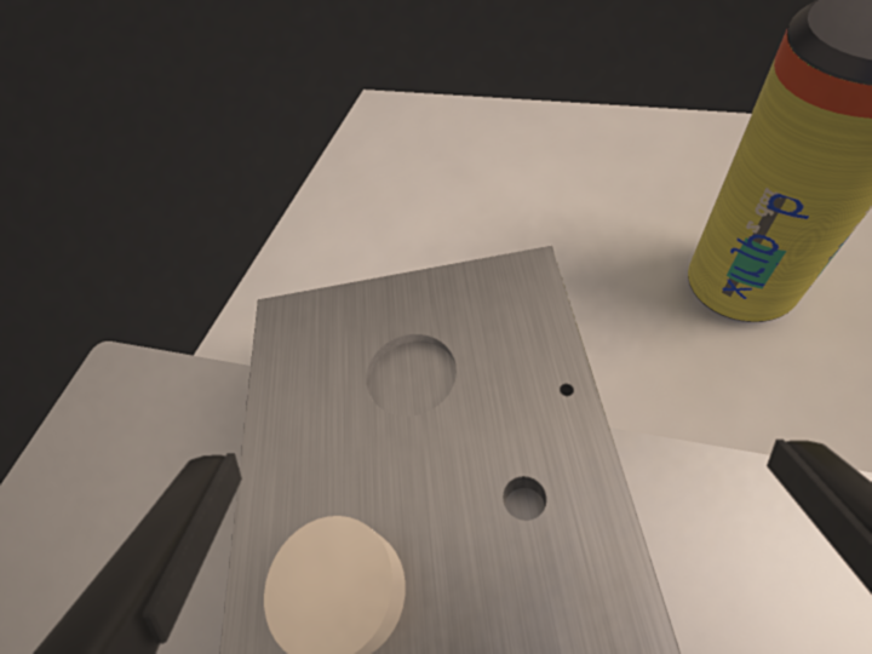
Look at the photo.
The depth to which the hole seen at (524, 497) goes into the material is 1.4 cm.
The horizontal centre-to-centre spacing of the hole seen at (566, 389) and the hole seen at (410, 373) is 5.7 cm.
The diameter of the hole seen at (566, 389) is 0.5 cm.
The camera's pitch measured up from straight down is 34 degrees.
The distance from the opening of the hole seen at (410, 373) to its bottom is 0.6 cm.
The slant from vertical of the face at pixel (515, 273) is 90 degrees.
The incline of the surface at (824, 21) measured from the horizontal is 0 degrees.
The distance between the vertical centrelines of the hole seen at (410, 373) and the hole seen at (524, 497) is 6.0 cm.
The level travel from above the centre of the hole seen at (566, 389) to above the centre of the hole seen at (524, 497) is 4.0 cm.
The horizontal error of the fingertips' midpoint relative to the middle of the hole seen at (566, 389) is 5.3 cm.
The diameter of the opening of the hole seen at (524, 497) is 1.4 cm.
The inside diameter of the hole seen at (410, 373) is 3.4 cm.
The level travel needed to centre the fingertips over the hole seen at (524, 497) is 1.3 cm.
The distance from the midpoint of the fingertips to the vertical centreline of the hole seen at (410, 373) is 6.7 cm.
